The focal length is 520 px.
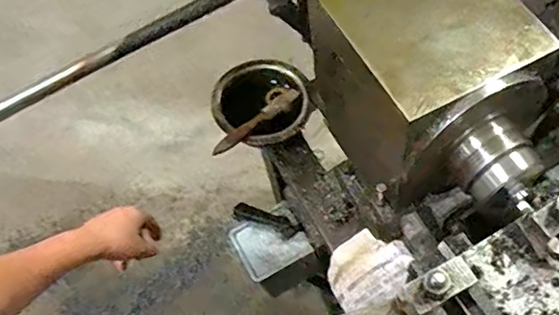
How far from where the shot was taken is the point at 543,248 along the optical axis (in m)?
0.413

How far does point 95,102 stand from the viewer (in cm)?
164.7

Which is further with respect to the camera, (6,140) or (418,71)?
(6,140)

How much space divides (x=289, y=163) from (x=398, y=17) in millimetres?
337

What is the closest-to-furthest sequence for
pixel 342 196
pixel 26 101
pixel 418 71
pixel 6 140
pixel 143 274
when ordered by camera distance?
pixel 418 71, pixel 26 101, pixel 342 196, pixel 143 274, pixel 6 140

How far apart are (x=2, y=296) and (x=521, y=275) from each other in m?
0.460

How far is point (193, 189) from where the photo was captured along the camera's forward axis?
156.6 cm

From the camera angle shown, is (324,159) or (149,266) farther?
(149,266)

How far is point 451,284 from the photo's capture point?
0.369m

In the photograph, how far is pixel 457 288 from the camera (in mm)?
379

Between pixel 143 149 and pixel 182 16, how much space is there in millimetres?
1134

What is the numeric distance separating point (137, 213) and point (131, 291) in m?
0.831

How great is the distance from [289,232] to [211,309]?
692 millimetres

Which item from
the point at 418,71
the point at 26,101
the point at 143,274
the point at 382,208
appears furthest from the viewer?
the point at 143,274

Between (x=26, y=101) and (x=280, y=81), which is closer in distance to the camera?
(x=26, y=101)

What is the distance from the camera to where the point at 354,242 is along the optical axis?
64.5 cm

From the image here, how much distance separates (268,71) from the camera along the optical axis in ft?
2.428

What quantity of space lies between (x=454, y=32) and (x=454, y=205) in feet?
0.699

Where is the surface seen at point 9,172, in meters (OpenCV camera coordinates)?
(-0.763, 0.049, 1.647)

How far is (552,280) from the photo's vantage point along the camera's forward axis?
40.9 centimetres

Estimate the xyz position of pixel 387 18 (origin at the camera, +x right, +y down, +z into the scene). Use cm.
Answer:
(9.4, -11.9, 44.5)

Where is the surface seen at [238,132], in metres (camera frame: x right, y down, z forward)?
(-0.049, -0.032, 0.691)

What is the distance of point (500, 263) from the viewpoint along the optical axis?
0.423 m
